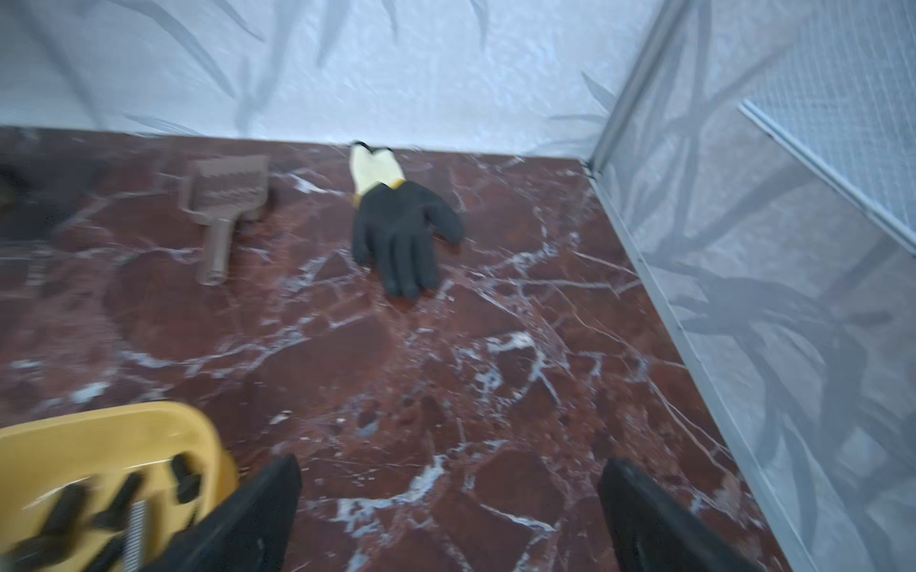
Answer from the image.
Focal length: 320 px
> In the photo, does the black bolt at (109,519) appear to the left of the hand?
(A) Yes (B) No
A
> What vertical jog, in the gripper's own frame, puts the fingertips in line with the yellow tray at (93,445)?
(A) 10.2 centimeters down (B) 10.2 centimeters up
A
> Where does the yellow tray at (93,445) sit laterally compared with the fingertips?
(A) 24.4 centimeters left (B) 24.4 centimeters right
A
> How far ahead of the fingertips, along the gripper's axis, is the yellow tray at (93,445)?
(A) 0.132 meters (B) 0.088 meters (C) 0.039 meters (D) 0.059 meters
B
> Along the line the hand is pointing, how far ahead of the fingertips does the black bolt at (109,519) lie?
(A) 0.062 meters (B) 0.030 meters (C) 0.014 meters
A
